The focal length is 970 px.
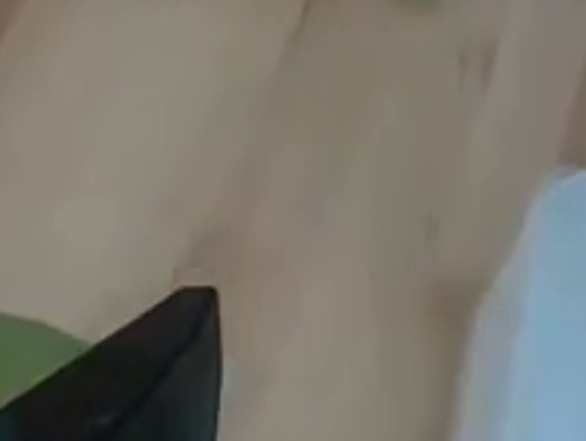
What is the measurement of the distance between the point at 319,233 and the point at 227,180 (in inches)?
1.71

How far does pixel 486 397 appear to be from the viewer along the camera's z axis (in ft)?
1.080

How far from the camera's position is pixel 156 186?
38.8cm

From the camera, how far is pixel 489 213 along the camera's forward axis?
0.409m

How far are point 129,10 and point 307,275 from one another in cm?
14.4

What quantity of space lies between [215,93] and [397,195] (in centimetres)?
8.9

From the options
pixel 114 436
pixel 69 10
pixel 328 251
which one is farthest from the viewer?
pixel 69 10

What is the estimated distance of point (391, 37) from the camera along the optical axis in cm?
44.3

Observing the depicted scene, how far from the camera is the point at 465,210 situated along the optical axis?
1.339 feet

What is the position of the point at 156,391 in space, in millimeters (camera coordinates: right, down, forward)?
(-11, 14, 82)

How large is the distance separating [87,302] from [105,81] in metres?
0.098

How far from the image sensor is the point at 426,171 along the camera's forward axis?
0.413 m

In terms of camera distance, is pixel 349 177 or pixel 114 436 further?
pixel 349 177

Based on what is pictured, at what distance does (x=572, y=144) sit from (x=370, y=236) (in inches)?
4.39

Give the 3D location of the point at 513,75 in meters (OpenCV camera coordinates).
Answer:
(0.104, -0.068, 0.446)

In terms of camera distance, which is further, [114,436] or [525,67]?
[525,67]

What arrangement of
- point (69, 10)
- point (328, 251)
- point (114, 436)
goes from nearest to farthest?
point (114, 436)
point (328, 251)
point (69, 10)

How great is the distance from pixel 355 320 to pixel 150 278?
0.263 ft

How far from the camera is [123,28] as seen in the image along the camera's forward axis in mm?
420

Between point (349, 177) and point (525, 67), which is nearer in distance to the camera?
point (349, 177)

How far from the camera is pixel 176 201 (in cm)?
38.7

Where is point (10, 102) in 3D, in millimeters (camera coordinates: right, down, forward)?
(-114, -48, 394)

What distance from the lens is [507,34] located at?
45.6 centimetres
